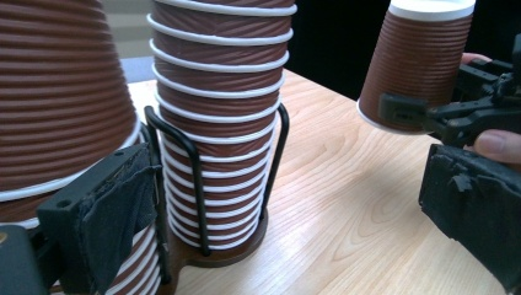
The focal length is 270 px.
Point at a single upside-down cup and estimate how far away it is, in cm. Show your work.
Location: (419, 63)
Edge pixels: (375, 49), (456, 72)
Size in the image = sqrt((456 - 375)^2 + (72 - 49)^2) = 84 px
Actual size: about 7.2 cm
Depth = focal length * actual size / size in the image = 270 * 7.2 / 84 = 23.1 cm
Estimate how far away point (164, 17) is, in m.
0.137
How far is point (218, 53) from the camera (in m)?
0.139
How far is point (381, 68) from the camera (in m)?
0.252
